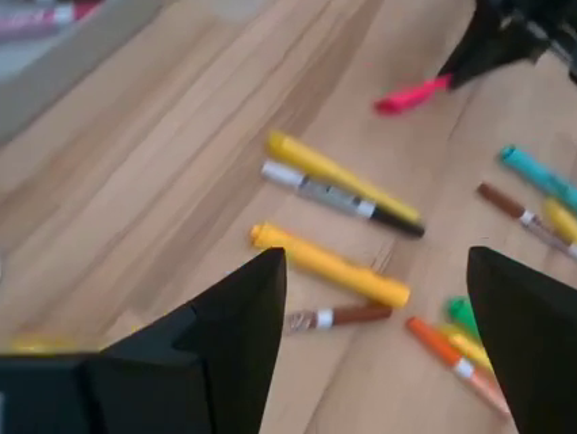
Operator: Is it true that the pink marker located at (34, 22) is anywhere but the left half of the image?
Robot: No
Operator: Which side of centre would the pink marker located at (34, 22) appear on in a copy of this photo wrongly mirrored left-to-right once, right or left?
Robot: Right
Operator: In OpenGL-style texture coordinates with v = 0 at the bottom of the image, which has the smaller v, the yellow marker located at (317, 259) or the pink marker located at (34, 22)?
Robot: The yellow marker
